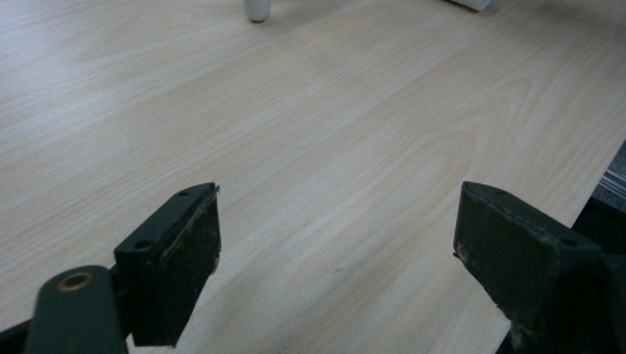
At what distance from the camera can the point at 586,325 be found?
0.06 m

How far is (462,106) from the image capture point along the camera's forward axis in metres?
0.19

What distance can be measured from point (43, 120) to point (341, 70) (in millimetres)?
160

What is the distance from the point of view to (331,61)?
203mm

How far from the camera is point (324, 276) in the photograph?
125mm

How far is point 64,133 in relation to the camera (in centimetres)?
15.1

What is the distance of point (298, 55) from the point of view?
8.01 inches

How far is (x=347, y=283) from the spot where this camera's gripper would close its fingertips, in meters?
0.04

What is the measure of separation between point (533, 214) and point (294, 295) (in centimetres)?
8.2

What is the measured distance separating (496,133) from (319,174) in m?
0.11

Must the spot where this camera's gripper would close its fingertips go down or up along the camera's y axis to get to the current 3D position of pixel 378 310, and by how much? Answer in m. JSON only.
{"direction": "down", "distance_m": 0.042}

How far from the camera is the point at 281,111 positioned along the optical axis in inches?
6.83

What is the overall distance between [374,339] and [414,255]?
0.04 m

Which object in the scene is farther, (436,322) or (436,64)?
(436,64)

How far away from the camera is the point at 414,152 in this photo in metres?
0.17

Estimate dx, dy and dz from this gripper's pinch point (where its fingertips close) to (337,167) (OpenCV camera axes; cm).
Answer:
(0.2, -1.2, 4.2)

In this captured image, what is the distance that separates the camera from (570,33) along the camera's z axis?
25.6 centimetres

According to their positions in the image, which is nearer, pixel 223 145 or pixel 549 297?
pixel 549 297

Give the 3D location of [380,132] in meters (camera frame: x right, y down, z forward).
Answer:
(0.036, -0.024, 0.172)

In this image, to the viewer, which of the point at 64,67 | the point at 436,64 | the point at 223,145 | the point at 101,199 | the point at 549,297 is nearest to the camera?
the point at 549,297

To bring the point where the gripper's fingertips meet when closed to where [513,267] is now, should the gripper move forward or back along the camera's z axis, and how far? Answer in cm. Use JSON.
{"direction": "back", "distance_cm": 4.1}

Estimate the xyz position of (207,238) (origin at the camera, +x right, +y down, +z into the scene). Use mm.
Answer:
(-29, 17, 88)

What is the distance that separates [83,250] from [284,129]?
0.10 metres

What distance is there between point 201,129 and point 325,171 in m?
0.07

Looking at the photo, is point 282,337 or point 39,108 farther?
point 39,108

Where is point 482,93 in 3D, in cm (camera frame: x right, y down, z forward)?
(10.5, -5.2, 19.9)

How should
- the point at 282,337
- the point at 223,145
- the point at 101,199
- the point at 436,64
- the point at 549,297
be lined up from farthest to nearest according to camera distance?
the point at 436,64 > the point at 223,145 > the point at 101,199 > the point at 282,337 > the point at 549,297
